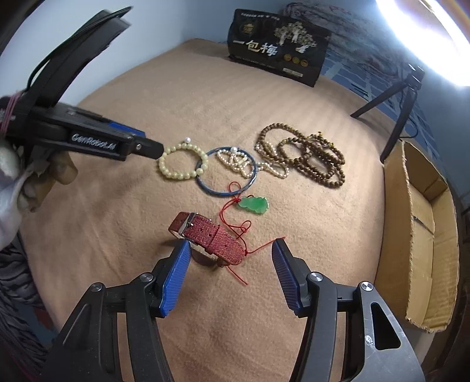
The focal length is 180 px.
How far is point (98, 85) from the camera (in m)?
0.33
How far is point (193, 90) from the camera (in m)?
0.29
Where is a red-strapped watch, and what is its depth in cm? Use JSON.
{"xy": [211, 235], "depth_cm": 11.2}
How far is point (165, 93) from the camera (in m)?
0.29
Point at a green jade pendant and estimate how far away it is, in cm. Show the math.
Pixel: (254, 204)
Endpoints: (237, 203), (269, 206)
Span in pixels = √((269 - 237)² + (206 - 203)²) = 32 px
True span ≈ 3.3 cm
Distance from the camera = focal length · true span / span in pixels = 180 · 3.3 / 32 = 18.6 cm
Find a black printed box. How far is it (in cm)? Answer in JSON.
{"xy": [279, 55], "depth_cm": 30.6}
